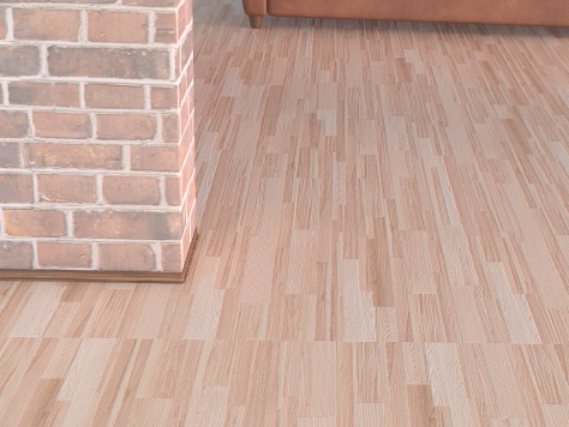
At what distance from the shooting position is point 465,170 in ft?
7.90

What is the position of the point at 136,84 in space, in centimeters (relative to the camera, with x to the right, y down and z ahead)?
(-24, -21, 175)

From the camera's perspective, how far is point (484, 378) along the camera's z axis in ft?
5.23

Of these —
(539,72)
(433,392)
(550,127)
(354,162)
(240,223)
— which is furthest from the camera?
(539,72)

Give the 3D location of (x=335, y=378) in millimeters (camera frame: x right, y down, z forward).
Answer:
(77, 244, 1598)

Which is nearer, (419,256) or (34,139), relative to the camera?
(34,139)

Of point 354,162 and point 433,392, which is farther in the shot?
point 354,162

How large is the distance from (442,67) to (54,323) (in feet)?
5.97

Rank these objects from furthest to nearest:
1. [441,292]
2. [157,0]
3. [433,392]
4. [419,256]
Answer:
1. [419,256]
2. [441,292]
3. [157,0]
4. [433,392]

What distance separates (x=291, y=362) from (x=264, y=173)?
808 millimetres

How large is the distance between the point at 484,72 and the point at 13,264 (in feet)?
5.80

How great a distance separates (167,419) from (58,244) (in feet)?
1.59

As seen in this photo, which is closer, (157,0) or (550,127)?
(157,0)

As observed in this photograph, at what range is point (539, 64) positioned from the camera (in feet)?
10.9

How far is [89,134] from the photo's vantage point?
179 centimetres

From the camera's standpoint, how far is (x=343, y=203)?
7.30 ft

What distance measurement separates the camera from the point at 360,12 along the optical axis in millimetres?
3604

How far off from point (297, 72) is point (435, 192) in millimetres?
994

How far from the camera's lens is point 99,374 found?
1612mm

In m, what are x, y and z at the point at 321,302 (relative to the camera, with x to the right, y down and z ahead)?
(0.06, 0.15, 1.82)

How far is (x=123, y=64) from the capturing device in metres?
1.74

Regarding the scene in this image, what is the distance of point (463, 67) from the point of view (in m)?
3.25

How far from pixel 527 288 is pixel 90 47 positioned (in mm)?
850
